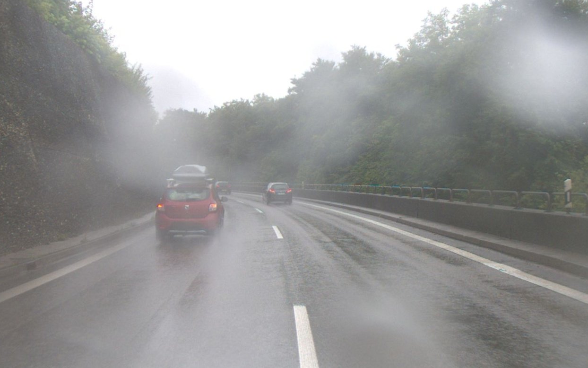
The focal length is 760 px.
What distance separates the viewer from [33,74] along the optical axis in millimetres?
19947

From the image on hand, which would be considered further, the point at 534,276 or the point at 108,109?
the point at 108,109

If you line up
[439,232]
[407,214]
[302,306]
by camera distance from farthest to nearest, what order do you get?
1. [407,214]
2. [439,232]
3. [302,306]

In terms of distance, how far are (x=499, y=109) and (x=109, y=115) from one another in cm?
1843

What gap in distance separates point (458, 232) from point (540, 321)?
485 inches

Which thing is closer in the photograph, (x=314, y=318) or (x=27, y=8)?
(x=314, y=318)

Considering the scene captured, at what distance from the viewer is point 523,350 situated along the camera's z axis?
7235mm

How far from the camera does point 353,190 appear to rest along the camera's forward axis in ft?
238

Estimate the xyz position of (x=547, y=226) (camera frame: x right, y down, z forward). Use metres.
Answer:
(5.37, 0.86, 16.34)

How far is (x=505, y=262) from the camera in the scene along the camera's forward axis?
47.8 ft

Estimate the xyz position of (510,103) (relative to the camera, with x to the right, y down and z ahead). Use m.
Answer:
(9.66, -3.43, 34.23)

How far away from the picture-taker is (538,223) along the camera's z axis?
17.2 meters

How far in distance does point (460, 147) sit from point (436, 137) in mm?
6805

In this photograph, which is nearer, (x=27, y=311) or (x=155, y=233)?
(x=27, y=311)

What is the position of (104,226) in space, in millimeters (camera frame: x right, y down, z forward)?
(-5868, 1259, 23538)

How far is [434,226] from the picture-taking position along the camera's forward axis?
2366 centimetres

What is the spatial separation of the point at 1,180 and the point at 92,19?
61.1ft

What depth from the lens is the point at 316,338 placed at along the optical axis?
25.1ft

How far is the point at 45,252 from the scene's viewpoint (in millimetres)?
15716

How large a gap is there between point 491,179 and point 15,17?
28.0 m

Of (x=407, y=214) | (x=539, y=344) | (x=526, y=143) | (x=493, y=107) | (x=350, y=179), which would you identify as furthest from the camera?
(x=350, y=179)

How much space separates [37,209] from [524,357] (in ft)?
42.7

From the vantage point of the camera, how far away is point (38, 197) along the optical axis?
17.7 m
